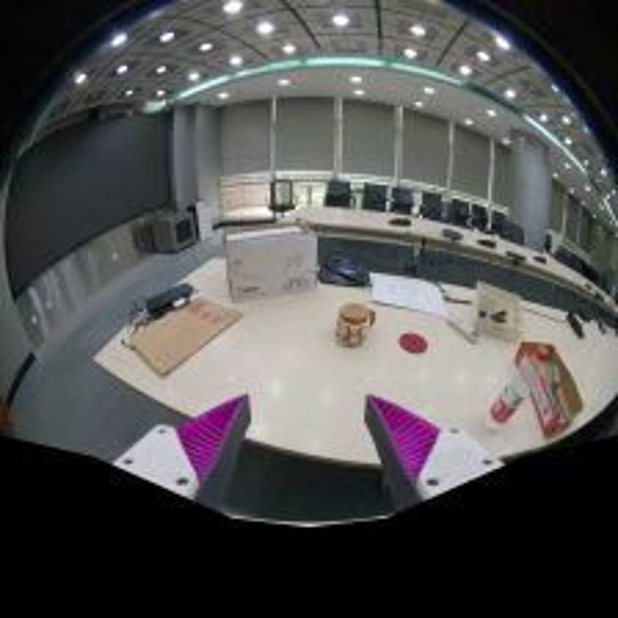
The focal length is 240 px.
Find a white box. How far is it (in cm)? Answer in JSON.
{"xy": [271, 260], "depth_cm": 79.0}
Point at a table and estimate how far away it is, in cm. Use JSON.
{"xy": [291, 387], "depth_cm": 52.8}
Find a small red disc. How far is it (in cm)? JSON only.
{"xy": [415, 343], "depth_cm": 65.6}
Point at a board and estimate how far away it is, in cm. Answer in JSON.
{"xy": [183, 335], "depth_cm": 66.0}
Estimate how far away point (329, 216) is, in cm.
225.6
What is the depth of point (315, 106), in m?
3.780
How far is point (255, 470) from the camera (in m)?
1.045
